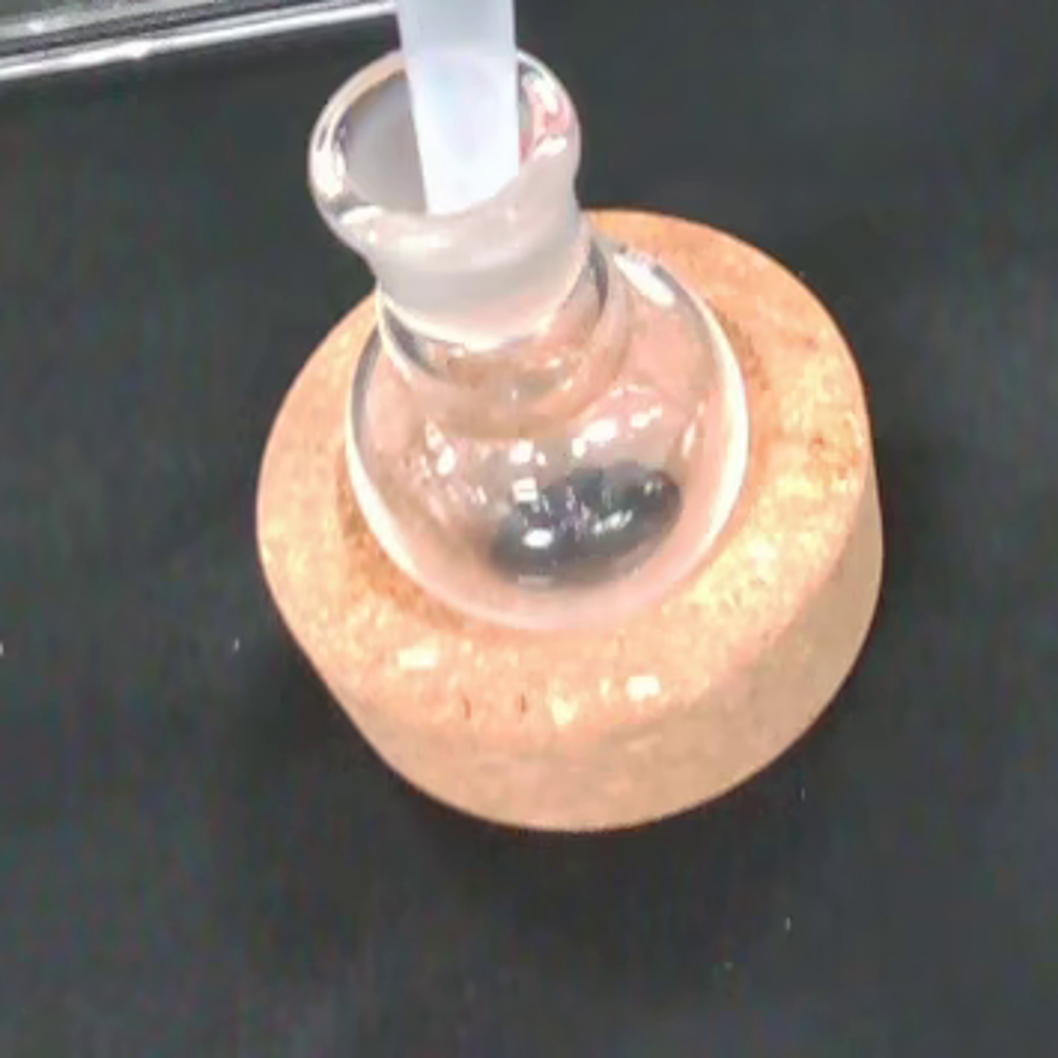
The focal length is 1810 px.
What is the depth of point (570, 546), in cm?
21.3
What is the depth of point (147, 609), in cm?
26.0
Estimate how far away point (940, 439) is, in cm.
25.9
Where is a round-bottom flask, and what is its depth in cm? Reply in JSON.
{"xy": [546, 430], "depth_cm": 20.7}
